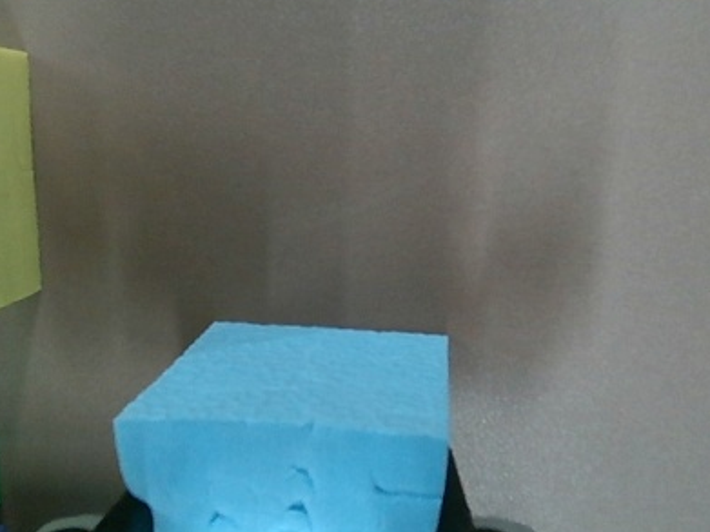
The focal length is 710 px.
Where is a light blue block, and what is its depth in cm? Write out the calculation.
Position in the image: (282, 453)
Opposite edges: (137, 496), (440, 496)
Span in the image = 440 − 137 = 303 px
Physical span ≈ 5.5 cm
Distance = focal length × physical span ÷ span in the image = 710 × 5.5 ÷ 303 = 12.9 cm
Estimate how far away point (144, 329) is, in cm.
18.0
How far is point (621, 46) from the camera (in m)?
0.157
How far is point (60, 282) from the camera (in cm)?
18.1
